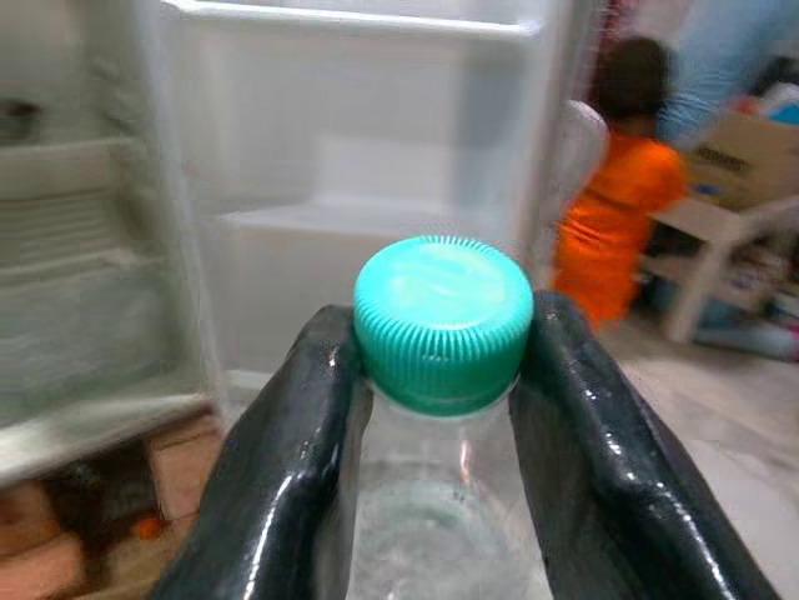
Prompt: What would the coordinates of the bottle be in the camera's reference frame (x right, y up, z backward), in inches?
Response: (0.4, -0.3, -3.0)

